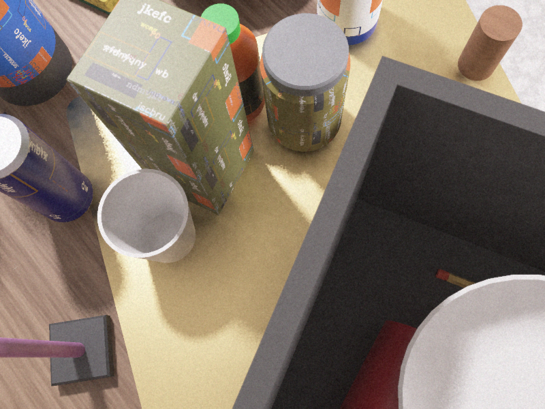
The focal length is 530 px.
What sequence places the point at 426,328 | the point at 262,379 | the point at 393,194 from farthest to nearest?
1. the point at 393,194
2. the point at 426,328
3. the point at 262,379

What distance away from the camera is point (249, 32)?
44.3 centimetres

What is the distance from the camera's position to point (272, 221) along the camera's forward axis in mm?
499

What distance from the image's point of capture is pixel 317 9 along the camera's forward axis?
0.533 meters

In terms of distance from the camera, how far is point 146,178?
436 millimetres

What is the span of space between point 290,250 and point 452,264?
14.7cm

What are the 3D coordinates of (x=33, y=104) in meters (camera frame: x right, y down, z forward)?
(-0.248, -0.103, 0.547)

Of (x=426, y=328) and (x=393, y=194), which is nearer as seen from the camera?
(x=426, y=328)

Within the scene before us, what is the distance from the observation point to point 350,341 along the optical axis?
1.516 feet

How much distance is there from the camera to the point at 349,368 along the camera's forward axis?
45.6 centimetres

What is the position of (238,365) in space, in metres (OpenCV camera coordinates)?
(-0.030, 0.141, 0.464)

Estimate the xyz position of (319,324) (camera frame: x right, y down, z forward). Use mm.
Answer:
(42, 106, 468)

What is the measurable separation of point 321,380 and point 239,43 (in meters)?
0.291

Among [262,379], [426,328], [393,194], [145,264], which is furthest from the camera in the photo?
[145,264]

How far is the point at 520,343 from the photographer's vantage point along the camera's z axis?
365 millimetres

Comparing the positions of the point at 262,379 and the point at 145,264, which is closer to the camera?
the point at 262,379

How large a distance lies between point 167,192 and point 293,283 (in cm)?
22.5

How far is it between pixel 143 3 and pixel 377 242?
0.933ft

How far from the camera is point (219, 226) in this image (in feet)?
1.641

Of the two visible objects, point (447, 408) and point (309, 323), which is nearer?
point (447, 408)

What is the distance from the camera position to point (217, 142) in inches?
15.95

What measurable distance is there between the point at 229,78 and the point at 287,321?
18.7cm

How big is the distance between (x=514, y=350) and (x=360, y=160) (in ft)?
0.637
